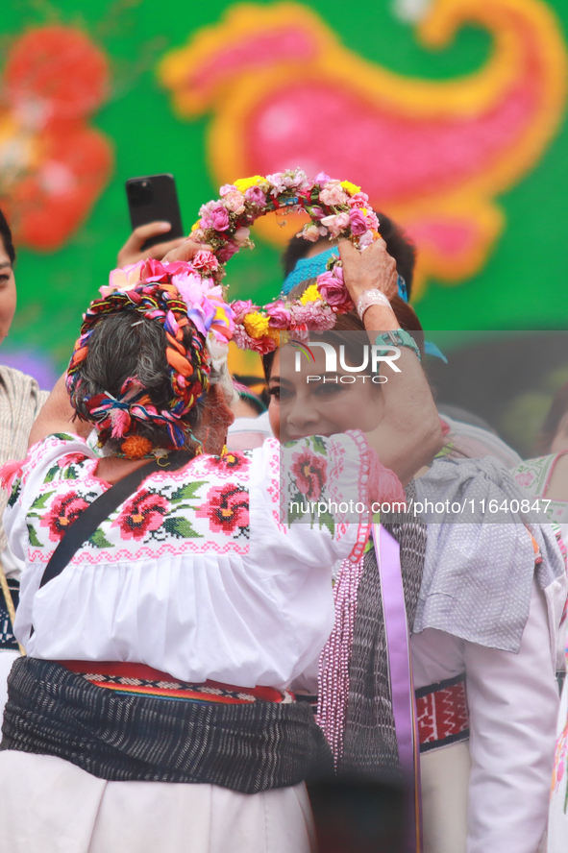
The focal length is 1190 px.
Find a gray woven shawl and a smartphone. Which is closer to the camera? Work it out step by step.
Gray woven shawl: pixel (373, 652), depth ≈ 164.0 cm
Smartphone: pixel (155, 206), depth ≈ 207.3 cm
Depths: 164.0 < 207.3
Closer: gray woven shawl
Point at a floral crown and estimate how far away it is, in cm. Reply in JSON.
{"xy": [185, 361], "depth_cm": 144.6}
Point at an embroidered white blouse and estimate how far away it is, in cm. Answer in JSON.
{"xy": [191, 559], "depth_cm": 140.2}
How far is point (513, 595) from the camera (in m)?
1.572
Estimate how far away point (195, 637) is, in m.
1.394
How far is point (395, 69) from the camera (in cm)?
259.8
